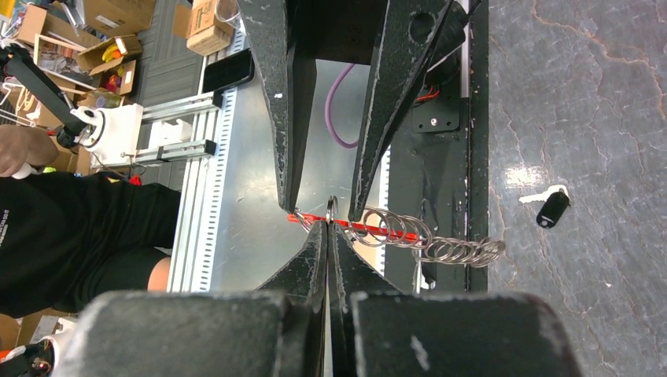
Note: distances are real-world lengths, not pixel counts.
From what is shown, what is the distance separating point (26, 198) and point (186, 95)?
144.2 centimetres

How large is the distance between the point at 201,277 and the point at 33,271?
18.63 inches

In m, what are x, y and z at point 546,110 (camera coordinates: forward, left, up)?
(0.440, -0.280, 0.103)

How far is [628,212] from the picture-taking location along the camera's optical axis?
1.247 ft

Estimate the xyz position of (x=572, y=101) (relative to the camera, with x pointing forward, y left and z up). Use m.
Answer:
(0.427, -0.305, 0.112)

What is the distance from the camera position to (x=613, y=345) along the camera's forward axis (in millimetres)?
365

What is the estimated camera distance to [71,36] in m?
2.49

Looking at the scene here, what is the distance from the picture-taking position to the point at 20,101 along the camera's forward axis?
2499 mm

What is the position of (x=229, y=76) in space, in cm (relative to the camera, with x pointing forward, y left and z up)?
(72.9, 22.2, 24.4)

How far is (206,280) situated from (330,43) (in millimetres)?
618

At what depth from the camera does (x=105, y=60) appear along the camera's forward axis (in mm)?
2454

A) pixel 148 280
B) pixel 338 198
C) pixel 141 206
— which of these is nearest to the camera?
pixel 338 198

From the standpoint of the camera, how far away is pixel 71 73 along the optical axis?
2488mm

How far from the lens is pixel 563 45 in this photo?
444 mm

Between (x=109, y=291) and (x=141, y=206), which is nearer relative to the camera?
(x=109, y=291)

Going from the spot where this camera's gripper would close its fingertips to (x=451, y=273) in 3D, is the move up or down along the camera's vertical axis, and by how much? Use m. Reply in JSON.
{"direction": "down", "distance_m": 0.097}

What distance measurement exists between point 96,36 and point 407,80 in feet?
10.87

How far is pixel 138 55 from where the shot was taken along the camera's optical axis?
248.8 cm

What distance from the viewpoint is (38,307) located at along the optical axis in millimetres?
890

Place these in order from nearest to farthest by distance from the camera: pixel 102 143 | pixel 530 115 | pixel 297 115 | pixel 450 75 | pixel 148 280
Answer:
pixel 297 115 → pixel 530 115 → pixel 450 75 → pixel 102 143 → pixel 148 280

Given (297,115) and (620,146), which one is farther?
(620,146)

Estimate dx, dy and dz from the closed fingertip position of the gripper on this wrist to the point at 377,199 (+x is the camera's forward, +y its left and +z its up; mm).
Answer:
(376, -73, 2)

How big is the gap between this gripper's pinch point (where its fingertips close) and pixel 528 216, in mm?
374

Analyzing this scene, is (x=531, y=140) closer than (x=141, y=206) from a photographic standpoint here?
Yes

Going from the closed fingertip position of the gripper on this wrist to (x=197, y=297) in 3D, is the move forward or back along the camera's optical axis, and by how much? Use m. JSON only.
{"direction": "back", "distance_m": 0.115}

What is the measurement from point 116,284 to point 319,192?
66.5 cm

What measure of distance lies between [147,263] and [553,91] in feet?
3.09
